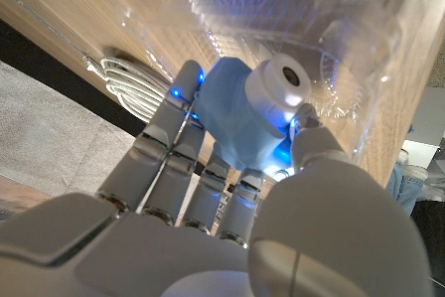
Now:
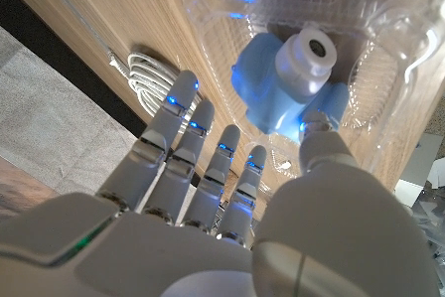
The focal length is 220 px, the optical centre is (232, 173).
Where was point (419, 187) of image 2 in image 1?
[434, 146]
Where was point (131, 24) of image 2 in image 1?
[94, 27]
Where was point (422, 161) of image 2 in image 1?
[436, 119]
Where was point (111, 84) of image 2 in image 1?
[98, 87]
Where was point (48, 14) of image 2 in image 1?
[19, 24]
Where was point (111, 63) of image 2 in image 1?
[89, 68]
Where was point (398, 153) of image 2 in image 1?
[390, 139]
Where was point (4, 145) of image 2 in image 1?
[4, 164]
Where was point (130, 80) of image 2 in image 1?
[107, 86]
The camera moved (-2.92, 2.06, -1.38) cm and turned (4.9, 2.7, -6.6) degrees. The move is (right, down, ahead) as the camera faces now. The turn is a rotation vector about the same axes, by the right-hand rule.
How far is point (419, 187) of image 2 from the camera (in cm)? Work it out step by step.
In image 1: (434, 146)
Lens distortion: small
With the camera's turn undone = (434, 146) rotated by (-4.9, -2.7, 6.6) degrees = (416, 187)
Shift in x = 416 − 419 = -3 px, too small to triangulate
Depth ≈ 115.3 cm
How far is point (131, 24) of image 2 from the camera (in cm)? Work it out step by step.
In image 1: (94, 27)
Lens distortion: small, but non-square pixels can throw off triangulation
Depth ≈ 28.2 cm
